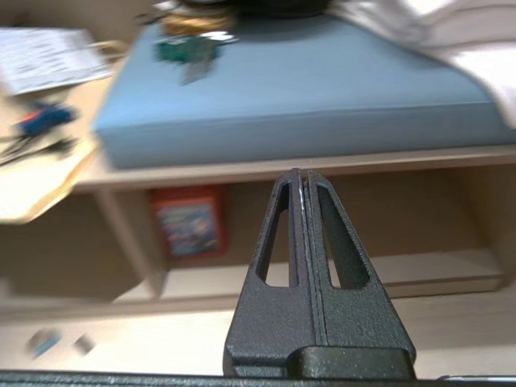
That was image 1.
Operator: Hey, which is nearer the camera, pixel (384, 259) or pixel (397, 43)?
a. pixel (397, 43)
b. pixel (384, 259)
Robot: a
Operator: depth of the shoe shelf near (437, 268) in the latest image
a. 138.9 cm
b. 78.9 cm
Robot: b
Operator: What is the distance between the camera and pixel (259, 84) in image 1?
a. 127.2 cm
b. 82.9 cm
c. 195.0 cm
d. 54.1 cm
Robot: d
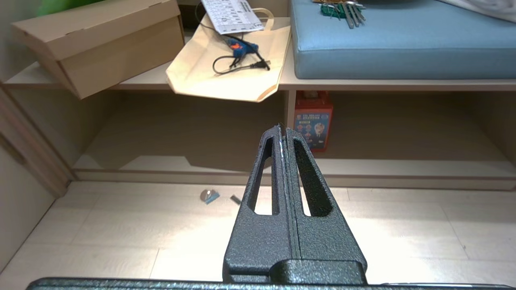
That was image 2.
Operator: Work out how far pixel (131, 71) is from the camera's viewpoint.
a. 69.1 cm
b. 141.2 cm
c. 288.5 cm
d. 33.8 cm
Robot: a
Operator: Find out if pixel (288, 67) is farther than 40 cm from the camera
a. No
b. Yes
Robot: b
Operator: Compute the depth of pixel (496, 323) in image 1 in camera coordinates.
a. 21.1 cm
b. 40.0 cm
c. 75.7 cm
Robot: c
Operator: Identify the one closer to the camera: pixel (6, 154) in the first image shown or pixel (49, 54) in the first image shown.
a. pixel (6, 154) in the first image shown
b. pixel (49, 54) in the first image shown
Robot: a
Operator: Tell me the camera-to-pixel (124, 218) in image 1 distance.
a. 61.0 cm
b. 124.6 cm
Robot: a
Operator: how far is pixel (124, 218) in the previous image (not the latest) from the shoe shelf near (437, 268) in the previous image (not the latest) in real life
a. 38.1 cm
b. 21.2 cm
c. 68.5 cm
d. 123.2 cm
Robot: c
